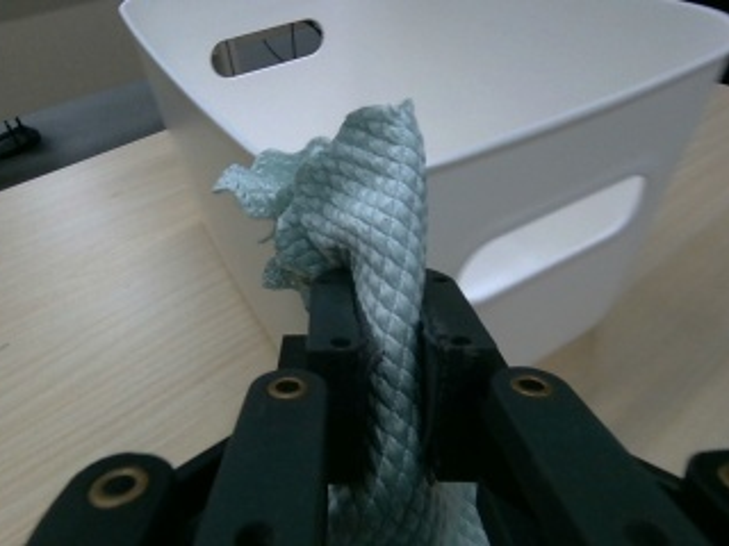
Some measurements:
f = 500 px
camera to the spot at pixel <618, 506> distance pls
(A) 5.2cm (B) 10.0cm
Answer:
A
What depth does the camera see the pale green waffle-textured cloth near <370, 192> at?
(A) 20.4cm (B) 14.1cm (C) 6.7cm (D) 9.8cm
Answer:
D
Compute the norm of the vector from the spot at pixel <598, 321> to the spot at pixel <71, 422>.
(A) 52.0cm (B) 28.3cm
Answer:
B
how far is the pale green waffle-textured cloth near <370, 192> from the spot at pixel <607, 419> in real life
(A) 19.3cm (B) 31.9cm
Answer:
A
